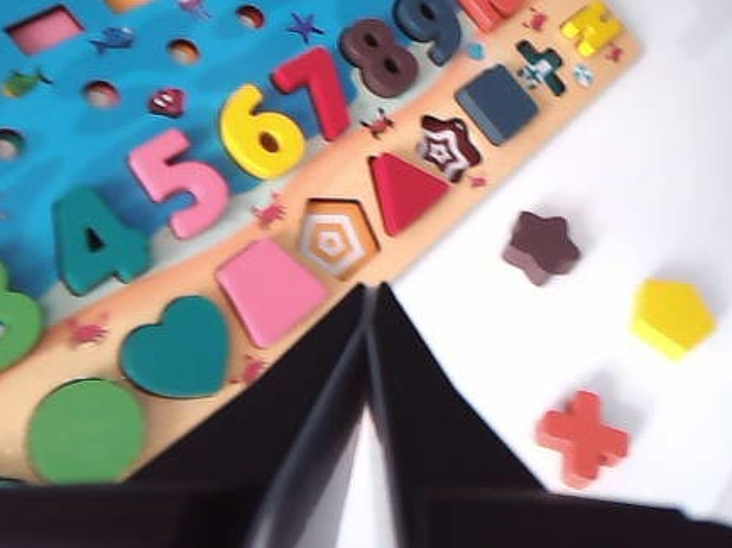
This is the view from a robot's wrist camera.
**Is a rightward move in the image the correct choice for getting from the cube at 497,102 to the pink square block at 271,290?**
No.

**To widen the gap between the cube at 497,102 and the pink square block at 271,290 by nudging only the pink square block at 271,290, which side of the pink square block at 271,290 do you touch, left or right, in the camera's view?**
Right.

